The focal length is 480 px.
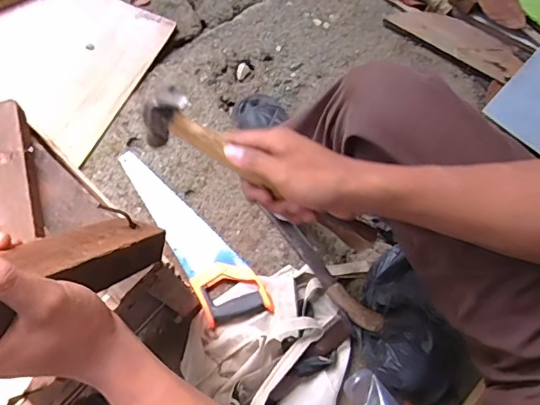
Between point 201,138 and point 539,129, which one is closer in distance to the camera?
point 201,138

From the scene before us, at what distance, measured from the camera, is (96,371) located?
313 millimetres

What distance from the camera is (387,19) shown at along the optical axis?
112.0cm

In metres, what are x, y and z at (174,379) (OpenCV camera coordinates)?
(-0.067, 0.124, 0.334)

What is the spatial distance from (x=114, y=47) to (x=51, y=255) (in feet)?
2.770

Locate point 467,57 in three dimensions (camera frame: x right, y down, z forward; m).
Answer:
(0.449, -0.330, 1.087)

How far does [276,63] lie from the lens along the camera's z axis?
109.2cm

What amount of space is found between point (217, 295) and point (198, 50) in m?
0.559

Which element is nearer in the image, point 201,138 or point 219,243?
point 201,138

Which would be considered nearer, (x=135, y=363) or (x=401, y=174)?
(x=135, y=363)

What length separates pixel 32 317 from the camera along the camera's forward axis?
279 mm

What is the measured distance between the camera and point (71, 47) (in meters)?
1.052

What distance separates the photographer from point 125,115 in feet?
3.334

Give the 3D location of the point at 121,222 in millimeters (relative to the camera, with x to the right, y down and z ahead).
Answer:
(-141, 19, 450)

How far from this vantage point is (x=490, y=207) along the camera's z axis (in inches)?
15.44

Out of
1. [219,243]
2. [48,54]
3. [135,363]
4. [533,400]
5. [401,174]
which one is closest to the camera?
[135,363]

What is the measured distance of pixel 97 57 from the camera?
3.435 ft

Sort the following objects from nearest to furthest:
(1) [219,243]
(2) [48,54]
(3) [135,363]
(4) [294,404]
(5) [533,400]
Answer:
(3) [135,363] → (5) [533,400] → (4) [294,404] → (1) [219,243] → (2) [48,54]

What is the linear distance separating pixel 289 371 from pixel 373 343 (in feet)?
0.530

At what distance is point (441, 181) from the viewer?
15.86 inches

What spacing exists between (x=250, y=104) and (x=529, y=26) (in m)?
0.655

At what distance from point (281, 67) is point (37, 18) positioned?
56.5cm

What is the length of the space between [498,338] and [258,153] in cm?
30.5
